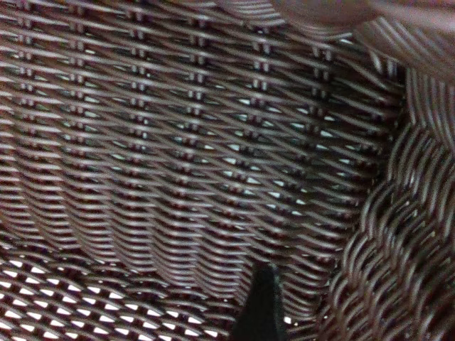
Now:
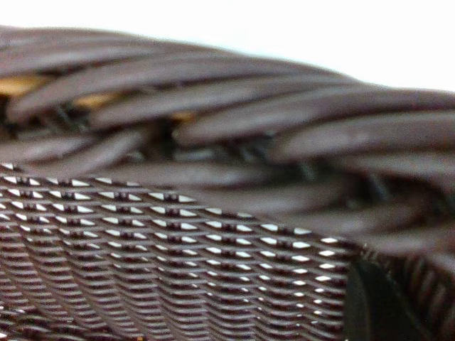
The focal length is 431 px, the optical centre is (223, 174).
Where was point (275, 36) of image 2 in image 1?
out of view
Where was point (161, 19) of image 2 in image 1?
out of view
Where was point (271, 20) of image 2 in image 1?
out of view
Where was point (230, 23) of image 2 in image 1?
out of view
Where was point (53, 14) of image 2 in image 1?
out of view
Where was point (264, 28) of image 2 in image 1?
out of view
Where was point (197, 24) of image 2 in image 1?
out of view
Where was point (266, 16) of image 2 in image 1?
out of view
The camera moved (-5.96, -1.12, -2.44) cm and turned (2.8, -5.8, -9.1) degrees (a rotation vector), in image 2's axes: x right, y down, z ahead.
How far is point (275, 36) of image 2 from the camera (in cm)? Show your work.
In image 1: out of view, so can't triangulate
Depth ~ 19.8 cm
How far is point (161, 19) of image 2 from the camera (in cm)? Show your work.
In image 1: out of view, so can't triangulate
Depth ~ 22.0 cm
